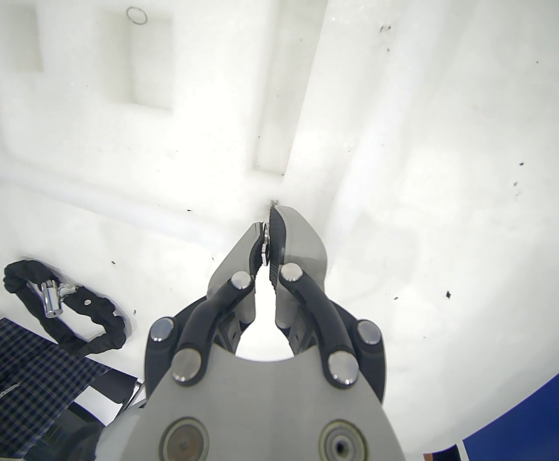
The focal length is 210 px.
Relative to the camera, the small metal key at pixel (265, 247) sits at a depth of 4.6 in.
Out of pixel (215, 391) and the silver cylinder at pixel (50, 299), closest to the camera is pixel (215, 391).
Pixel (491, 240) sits 5.9 in from the camera.
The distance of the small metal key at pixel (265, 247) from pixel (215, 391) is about 2.8 in.
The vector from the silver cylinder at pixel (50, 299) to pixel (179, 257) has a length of 7.6 in.
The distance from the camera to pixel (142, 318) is 11.3 in.
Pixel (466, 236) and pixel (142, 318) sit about 15.0 in from each other.
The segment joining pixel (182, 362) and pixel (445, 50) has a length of 7.6 in.
